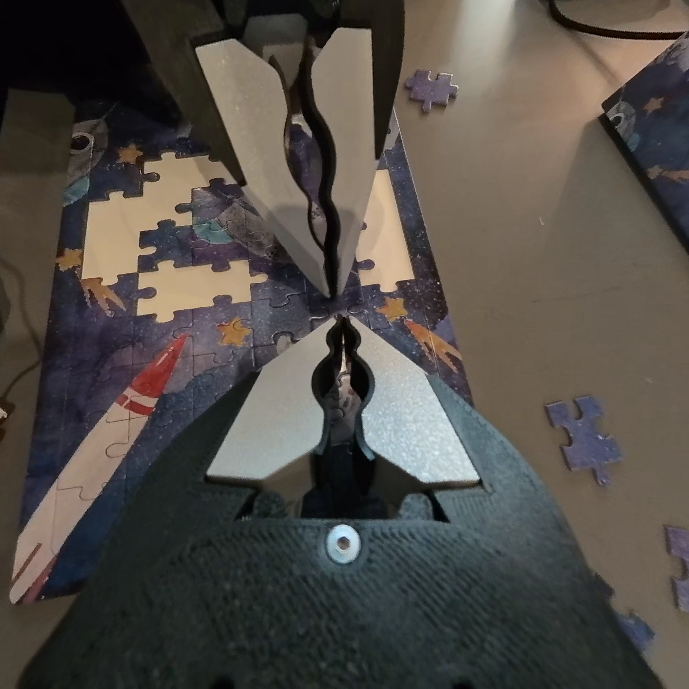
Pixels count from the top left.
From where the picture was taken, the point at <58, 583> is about 12 cm away.
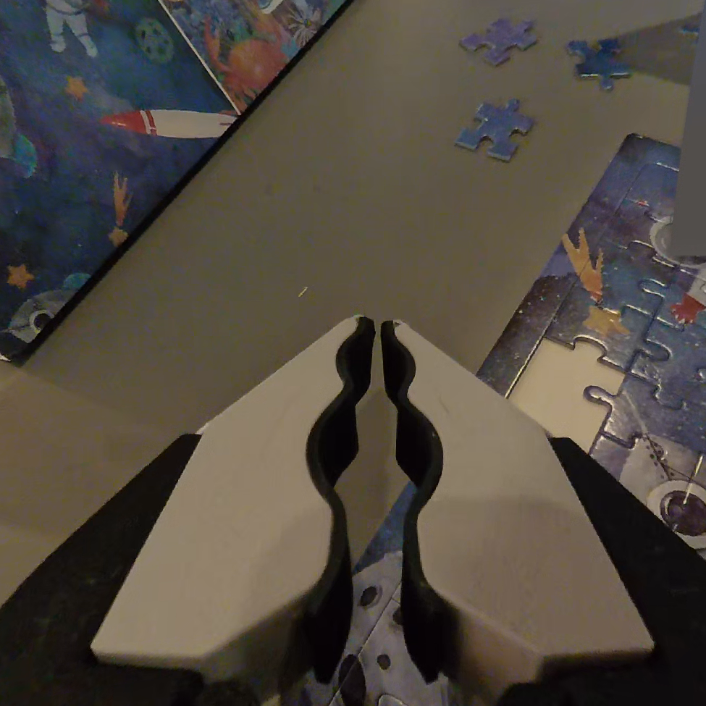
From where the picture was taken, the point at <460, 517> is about 8 cm away.
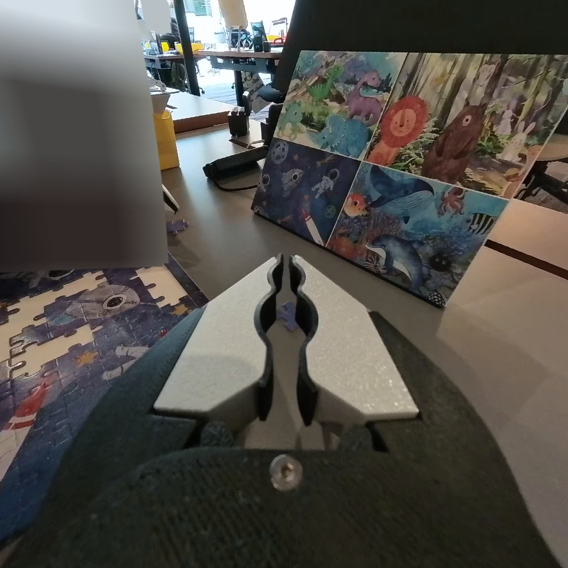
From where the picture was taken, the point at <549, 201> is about 185 cm away.
